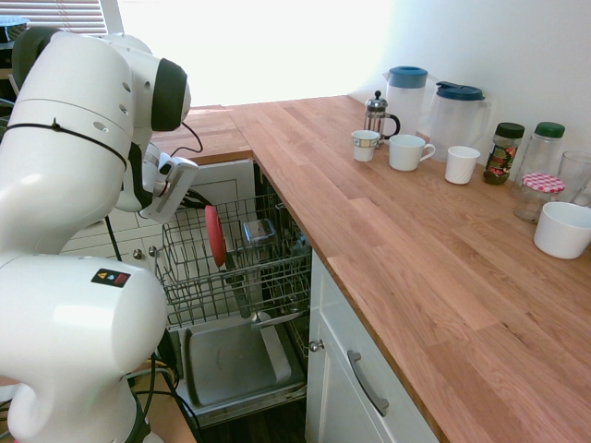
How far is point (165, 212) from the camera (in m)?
1.034
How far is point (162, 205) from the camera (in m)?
1.018
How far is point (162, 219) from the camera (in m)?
1.040
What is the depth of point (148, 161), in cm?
84.4
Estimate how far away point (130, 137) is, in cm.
67.7
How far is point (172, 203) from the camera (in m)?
1.031
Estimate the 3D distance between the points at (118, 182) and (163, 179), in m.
0.217
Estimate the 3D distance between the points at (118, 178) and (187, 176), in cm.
28.6
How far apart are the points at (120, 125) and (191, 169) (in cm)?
36.2
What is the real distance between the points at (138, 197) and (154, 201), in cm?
19.8
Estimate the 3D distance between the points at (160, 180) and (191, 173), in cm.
9.3
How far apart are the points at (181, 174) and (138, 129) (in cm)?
31.3
